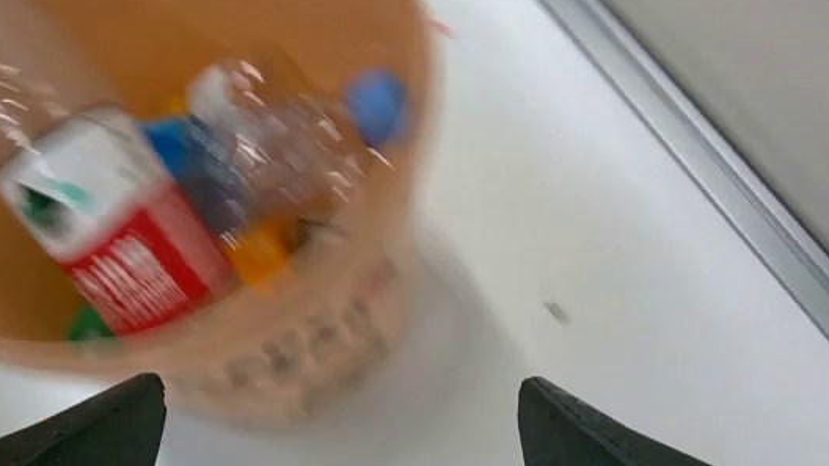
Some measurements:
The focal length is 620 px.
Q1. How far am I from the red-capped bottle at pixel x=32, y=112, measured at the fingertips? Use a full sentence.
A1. The red-capped bottle at pixel x=32, y=112 is located 0.195 meters from the end effector's fingertips.

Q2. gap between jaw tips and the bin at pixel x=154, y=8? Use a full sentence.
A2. Measured from the fingertips, the bin at pixel x=154, y=8 is 0.288 meters away.

